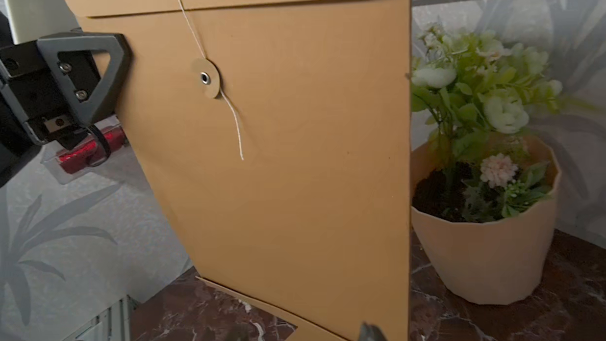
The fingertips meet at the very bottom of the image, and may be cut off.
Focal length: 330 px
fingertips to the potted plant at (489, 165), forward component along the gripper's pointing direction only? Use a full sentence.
The approach depth from the fingertips to the potted plant at (489, 165) is about 12.5 inches.
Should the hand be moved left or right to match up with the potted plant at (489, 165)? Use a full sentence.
With respect to the fingers, the potted plant at (489, 165) is located on the right.
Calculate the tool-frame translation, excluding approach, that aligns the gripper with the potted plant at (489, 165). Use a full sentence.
The in-plane displacement from the gripper axis to the potted plant at (489, 165) amounts to 9.6 inches right and 4.8 inches down.
